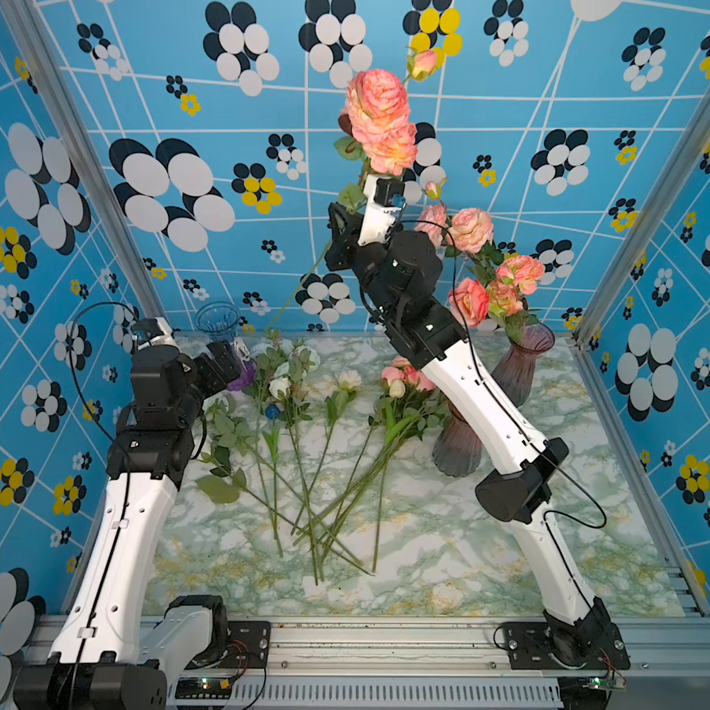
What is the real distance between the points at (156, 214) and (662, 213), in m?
1.113
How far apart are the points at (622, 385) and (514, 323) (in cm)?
52.3
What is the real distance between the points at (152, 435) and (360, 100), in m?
0.452
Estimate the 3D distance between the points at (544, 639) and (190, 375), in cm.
74.2
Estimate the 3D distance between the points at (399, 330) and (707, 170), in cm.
74.9
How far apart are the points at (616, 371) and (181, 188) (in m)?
1.137
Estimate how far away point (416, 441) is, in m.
0.994
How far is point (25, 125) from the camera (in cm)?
73.1
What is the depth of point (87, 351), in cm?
91.2
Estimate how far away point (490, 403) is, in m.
0.560
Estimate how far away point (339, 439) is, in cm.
102.6
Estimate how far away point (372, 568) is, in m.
0.836
